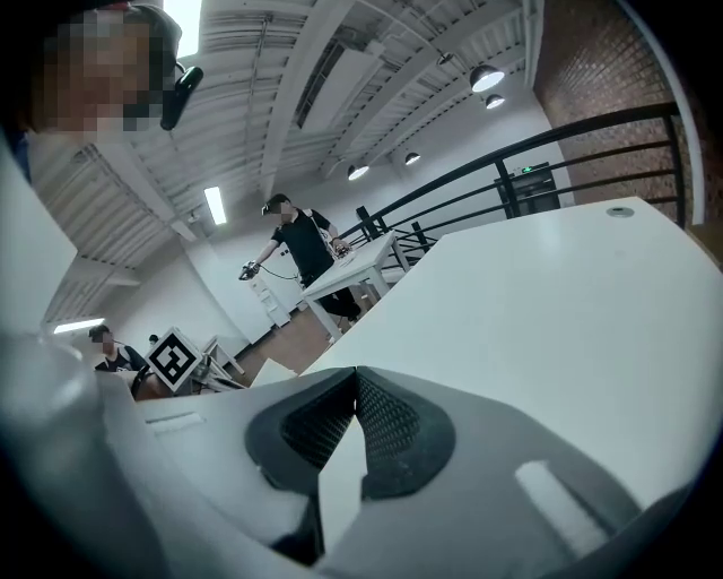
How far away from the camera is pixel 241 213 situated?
3241mm

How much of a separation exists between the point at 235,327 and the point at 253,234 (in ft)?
6.956

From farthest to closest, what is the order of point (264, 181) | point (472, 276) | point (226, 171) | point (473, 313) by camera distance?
point (264, 181)
point (226, 171)
point (472, 276)
point (473, 313)

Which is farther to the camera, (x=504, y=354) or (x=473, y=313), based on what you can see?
(x=473, y=313)

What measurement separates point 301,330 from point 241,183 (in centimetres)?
309.4

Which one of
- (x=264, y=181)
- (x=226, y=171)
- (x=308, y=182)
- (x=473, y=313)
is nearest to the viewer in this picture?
(x=473, y=313)

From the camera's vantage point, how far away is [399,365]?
21.1 centimetres

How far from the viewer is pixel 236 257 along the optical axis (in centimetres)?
321.7

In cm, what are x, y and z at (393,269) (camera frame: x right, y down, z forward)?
(52.2, -22.0, 262.1)

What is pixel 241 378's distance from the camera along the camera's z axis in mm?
2352

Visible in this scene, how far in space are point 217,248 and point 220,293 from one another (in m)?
0.971

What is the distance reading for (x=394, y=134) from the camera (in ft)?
12.491

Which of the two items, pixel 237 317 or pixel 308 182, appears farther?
pixel 308 182

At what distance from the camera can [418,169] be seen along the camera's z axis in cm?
501.0

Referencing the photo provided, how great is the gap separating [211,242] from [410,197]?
3911 mm

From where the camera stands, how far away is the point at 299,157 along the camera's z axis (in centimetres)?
314.3

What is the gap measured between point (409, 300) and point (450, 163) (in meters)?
6.085

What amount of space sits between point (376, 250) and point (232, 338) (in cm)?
393.2

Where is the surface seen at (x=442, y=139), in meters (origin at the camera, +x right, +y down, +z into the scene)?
(2.517, -4.421, 4.008)

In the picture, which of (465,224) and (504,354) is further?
(465,224)

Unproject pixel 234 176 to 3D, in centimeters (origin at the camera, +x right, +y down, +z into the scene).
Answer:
(-226.4, -192.3, 235.9)

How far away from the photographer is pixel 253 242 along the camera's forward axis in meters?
3.408

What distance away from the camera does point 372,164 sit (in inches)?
202.19
